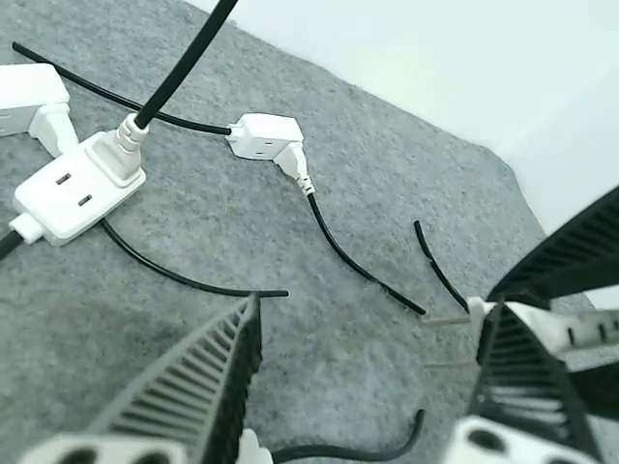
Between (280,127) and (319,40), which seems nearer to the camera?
(280,127)

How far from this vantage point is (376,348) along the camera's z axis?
0.28 meters

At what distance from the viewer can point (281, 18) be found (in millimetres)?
440

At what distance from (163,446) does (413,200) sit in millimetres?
396

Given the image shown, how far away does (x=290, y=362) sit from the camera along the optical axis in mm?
234

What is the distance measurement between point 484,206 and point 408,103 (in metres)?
0.17

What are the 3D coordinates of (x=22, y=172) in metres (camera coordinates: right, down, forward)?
(-0.133, -0.029, 0.204)

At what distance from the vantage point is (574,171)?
64.2 cm

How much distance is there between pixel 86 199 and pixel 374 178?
0.923ft

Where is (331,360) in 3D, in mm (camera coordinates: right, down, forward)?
(14, 73, 251)

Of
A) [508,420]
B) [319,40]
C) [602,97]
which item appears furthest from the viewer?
[602,97]

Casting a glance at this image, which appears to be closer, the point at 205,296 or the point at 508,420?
the point at 508,420

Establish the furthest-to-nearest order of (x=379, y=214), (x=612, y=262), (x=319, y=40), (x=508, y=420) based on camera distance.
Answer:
1. (x=319, y=40)
2. (x=379, y=214)
3. (x=612, y=262)
4. (x=508, y=420)

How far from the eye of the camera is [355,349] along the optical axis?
0.876 feet

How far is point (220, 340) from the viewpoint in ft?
0.33

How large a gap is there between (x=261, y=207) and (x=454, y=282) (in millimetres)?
200

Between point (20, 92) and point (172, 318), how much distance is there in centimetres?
12.2

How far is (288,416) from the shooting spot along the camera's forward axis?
8.44 inches

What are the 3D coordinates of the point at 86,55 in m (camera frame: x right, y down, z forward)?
(-0.140, -0.113, 0.277)

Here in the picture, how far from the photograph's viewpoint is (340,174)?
38.1cm

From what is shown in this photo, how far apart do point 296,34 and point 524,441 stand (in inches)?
18.17

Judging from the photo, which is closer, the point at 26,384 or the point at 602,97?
the point at 26,384

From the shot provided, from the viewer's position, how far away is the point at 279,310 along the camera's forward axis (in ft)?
0.82
